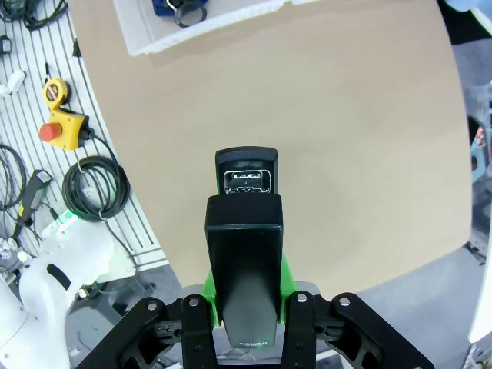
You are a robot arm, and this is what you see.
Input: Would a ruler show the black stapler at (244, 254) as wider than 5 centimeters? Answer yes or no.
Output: no
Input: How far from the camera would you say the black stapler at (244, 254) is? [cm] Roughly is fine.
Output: ~10 centimeters
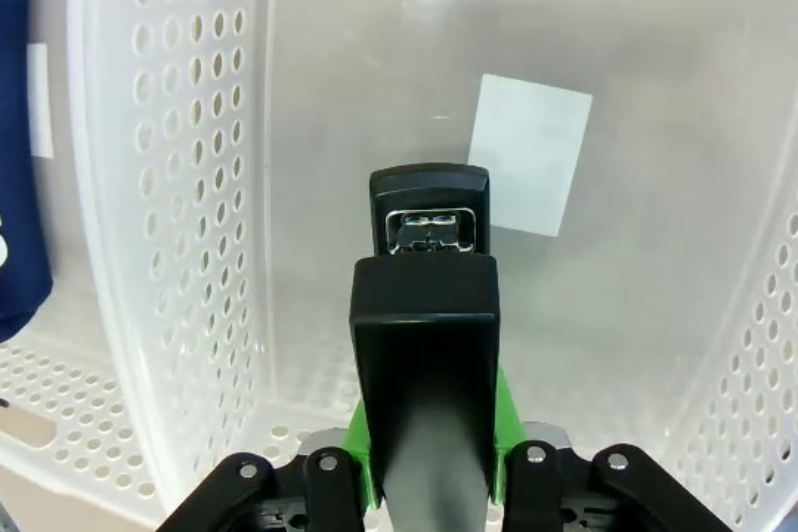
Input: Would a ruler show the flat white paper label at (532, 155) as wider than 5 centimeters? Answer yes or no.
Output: no
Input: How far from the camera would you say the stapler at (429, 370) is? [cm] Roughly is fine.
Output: ~10 centimeters
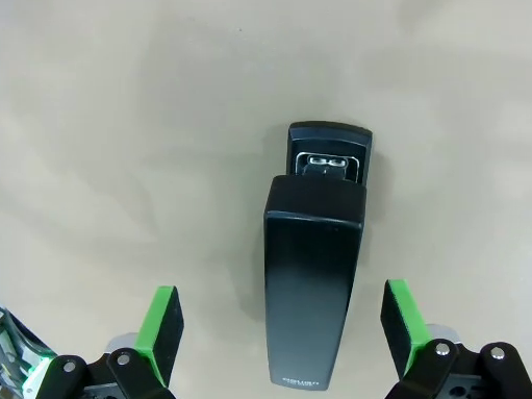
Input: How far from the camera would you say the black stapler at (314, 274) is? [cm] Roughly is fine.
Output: ~11 centimeters
